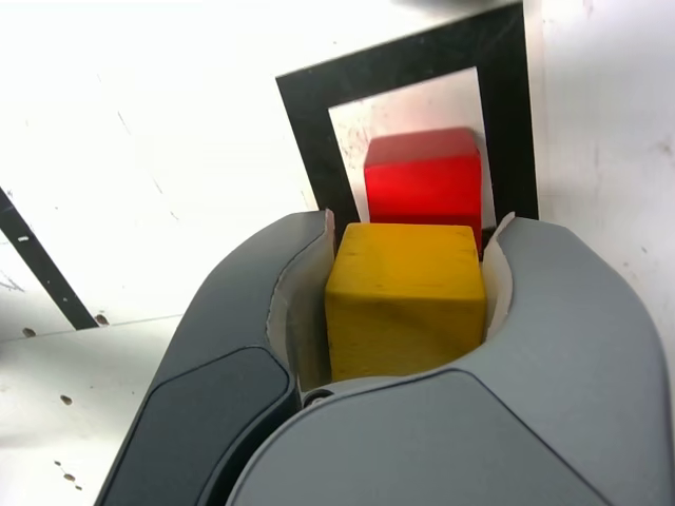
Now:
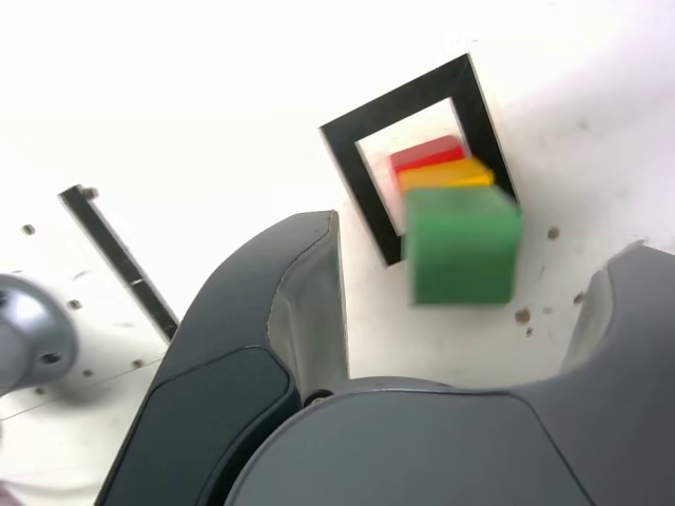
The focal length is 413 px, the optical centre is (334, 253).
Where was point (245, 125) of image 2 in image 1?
[173, 56]
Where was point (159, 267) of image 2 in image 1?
[56, 228]
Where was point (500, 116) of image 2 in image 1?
[547, 109]
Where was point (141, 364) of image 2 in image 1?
[34, 333]
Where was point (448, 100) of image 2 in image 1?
[476, 70]
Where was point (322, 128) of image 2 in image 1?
[280, 82]
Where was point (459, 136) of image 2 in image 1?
[478, 130]
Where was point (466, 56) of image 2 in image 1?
[517, 6]
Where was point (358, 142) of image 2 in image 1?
[333, 110]
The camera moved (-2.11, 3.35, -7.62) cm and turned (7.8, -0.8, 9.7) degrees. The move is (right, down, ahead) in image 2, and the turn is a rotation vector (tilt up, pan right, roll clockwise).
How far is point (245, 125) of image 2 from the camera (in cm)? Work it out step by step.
Same point in image 1: (173, 56)
Lens distortion: small
Without the rotation = (173, 56) rotated by (-7.8, 0.8, -9.7) degrees = (163, 149)
Shift in x = 163 - 245 = -82 px
Pixels from centre = 163 - 334 = -171 px
Depth = (focal length * move right - pixels from centre * move ahead) / shift = (413 * (-2.11) - (-171) * (-7.62)) / (-82) = (-871.43 - 1303.02) / (-82) = -2174.45 / (-82) = 26.5 cm
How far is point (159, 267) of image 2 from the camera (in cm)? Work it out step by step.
Same point in image 1: (56, 228)
Lens distortion: small
Without the rotation = (56, 228) rotated by (-7.8, 0.8, -9.7) degrees = (66, 331)
Shift in x = 66 - 159 = -93 px
Pixels from centre = 66 - 334 = -268 px
Depth = (focal length * move right - pixels from centre * move ahead) / shift = (413 * (-2.11) - (-268) * (-7.62)) / (-93) = (-871.43 - 2042.16) / (-93) = -2913.59 / (-93) = 31.3 cm
